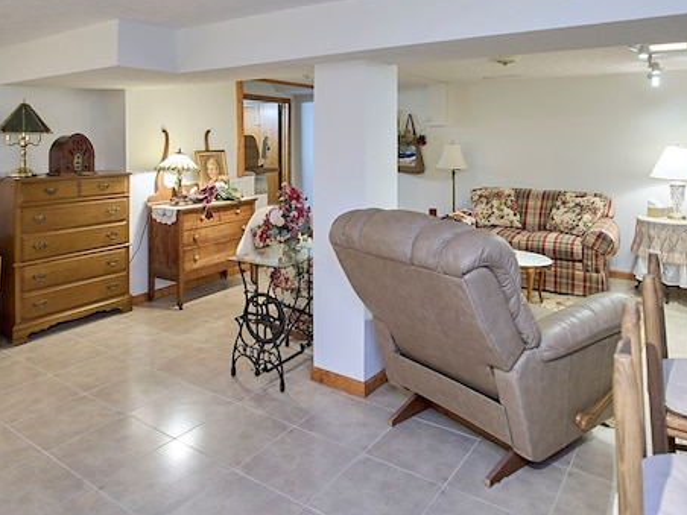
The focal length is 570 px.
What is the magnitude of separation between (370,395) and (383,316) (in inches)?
32.6

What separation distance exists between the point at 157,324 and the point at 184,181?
1629mm

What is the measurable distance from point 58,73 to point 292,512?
3173mm

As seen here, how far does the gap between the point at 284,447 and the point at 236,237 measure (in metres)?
3.28

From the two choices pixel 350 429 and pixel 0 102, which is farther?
pixel 0 102

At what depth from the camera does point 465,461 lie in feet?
8.63

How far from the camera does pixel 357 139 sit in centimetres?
316

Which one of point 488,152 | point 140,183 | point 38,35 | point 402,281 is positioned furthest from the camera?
point 488,152

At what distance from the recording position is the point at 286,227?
3.71 metres

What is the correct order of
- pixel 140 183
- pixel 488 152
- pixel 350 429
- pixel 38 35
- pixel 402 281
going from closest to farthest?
1. pixel 402 281
2. pixel 350 429
3. pixel 38 35
4. pixel 140 183
5. pixel 488 152

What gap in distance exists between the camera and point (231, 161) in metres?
6.27

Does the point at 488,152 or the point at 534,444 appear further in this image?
the point at 488,152

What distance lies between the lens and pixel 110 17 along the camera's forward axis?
10.6 feet

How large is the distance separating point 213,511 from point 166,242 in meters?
3.32

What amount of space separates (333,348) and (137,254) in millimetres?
2692

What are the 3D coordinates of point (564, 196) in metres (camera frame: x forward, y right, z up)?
(5.92, 2.35, 0.65)

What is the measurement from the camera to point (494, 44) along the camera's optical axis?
2.57m

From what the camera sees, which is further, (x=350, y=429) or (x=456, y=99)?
(x=456, y=99)

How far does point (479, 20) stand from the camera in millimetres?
2390

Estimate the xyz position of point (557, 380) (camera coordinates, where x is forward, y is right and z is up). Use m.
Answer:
(2.35, 0.90, -0.52)

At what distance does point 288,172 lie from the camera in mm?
8525

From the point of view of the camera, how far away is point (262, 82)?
7.67 meters

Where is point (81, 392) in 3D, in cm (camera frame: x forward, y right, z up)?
(343, -156, -81)
